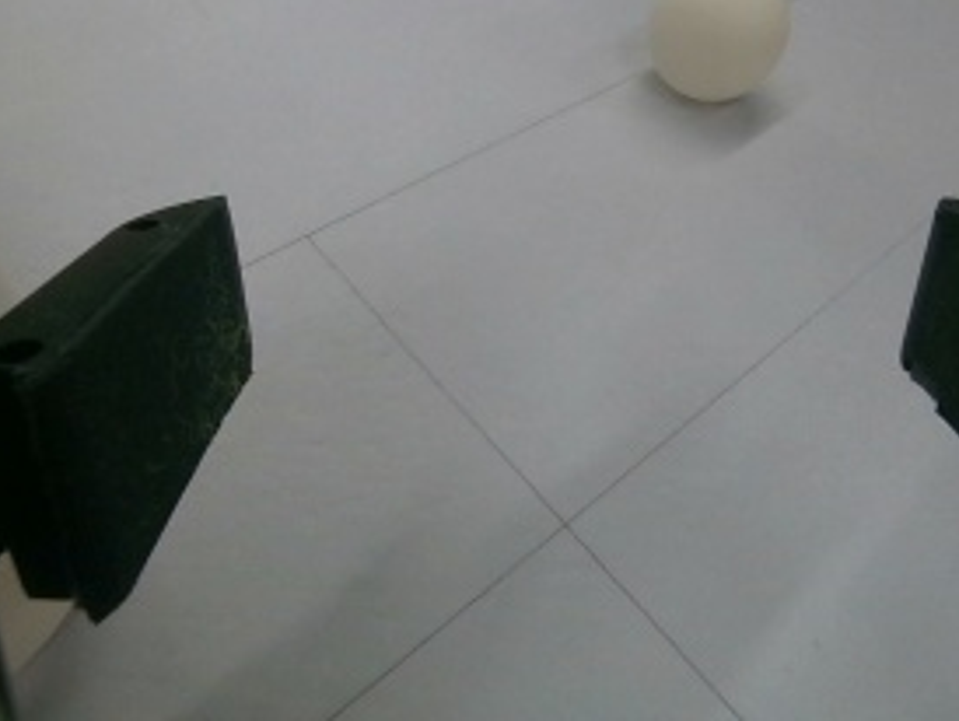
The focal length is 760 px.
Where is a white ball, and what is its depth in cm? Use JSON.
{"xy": [722, 12], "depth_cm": 20.2}
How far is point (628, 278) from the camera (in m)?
0.181
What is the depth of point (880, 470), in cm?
15.3
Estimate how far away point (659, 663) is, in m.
0.127
